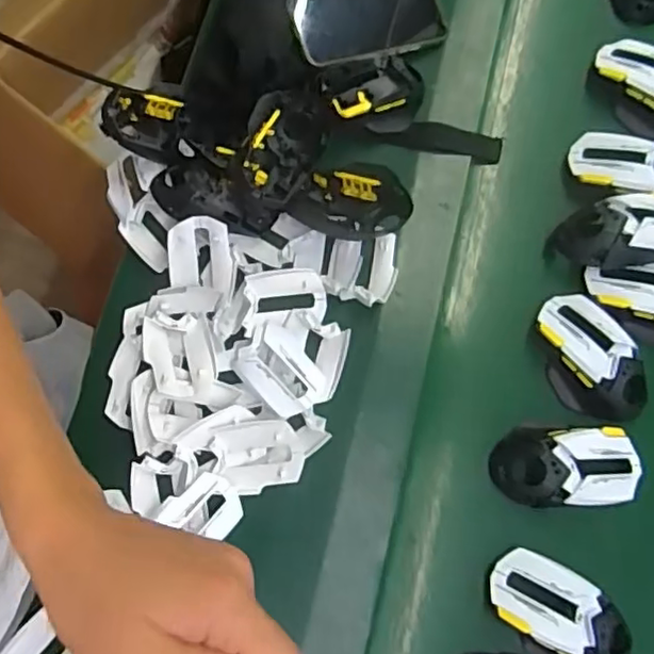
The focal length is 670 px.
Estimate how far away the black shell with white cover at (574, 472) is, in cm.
57.1
